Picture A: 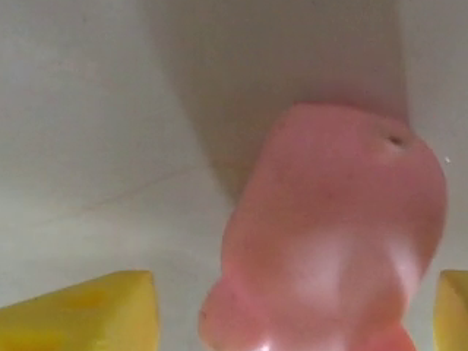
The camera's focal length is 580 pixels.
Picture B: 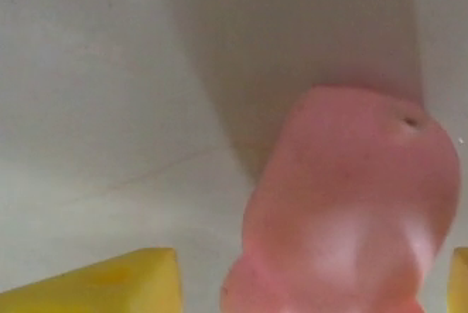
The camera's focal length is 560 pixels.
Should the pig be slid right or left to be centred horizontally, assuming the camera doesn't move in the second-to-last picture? left
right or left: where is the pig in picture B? right
